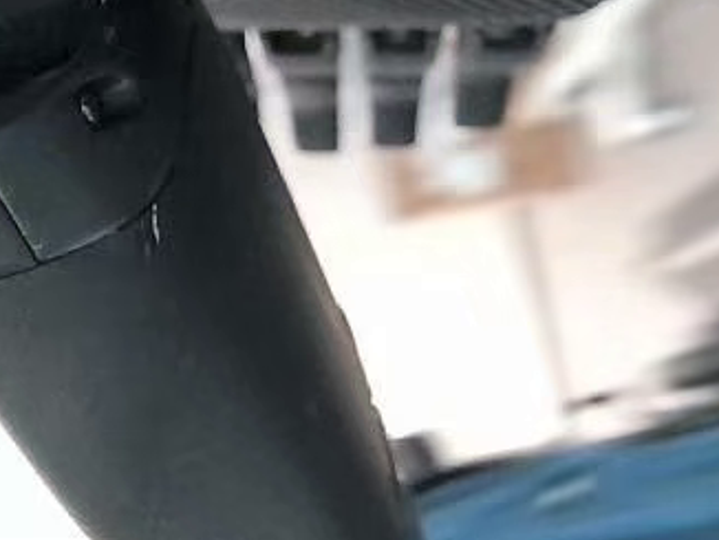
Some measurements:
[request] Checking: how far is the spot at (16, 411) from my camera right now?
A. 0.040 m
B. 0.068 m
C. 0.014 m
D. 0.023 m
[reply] B
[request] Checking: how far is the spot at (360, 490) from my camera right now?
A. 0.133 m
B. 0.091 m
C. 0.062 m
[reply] B
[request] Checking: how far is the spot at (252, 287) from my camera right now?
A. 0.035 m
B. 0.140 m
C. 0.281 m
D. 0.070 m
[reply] D
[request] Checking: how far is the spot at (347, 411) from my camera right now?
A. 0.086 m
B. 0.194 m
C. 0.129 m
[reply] A
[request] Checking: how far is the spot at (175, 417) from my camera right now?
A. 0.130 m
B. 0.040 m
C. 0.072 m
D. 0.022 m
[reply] C
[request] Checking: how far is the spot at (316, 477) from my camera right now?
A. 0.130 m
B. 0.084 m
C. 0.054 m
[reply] B
